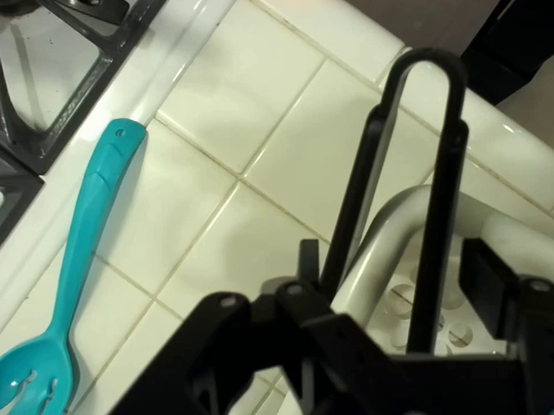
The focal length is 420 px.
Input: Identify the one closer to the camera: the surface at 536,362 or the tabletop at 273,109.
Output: surface at 536,362
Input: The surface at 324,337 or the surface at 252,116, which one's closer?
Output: surface at 324,337
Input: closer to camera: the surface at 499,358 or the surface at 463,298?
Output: surface at 499,358
